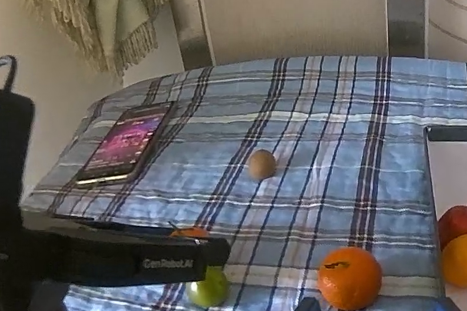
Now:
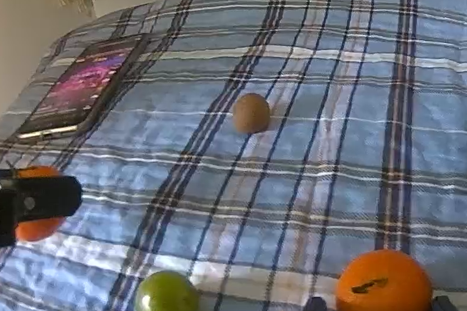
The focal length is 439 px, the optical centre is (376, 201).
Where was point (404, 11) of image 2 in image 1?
[380, 77]
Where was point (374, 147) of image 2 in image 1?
[350, 185]
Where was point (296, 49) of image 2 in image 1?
[295, 113]
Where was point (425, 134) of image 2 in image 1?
[388, 174]
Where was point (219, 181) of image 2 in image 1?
[240, 213]
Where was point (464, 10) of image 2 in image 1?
[429, 72]
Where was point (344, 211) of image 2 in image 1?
[327, 229]
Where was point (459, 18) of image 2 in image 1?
[424, 80]
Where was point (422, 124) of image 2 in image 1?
[387, 167]
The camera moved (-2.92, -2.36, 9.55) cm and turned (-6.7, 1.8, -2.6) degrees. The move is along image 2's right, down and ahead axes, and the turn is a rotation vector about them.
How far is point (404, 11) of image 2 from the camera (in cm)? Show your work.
In image 1: (380, 77)
Lens distortion: too large to triangulate
Depth ~ 37.6 cm
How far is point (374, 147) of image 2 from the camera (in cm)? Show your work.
In image 1: (350, 185)
Lens distortion: small
Corrected for the turn = (350, 185) rotated by (6.7, -1.8, 2.6) degrees = (338, 132)
Shift in x = 338 - 374 = -36 px
Pixels from centre = 338 - 376 = -38 px
Depth = (focal length * move right - pixels from centre * move ahead) / shift = (439 * (-2.92) - (-38) * 9.55) / (-36) = (-1281.88 - (-362.9)) / (-36) = -918.98 / (-36) = 25.5 cm
